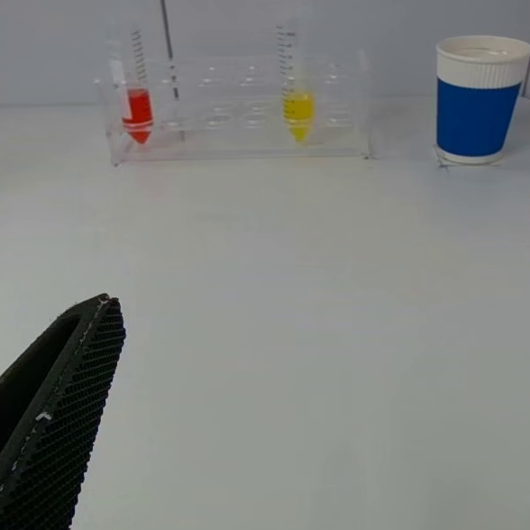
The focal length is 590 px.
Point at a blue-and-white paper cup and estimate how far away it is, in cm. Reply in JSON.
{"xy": [480, 59], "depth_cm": 44.5}
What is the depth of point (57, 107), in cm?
66.7
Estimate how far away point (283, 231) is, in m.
0.427
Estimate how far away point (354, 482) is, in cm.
25.4
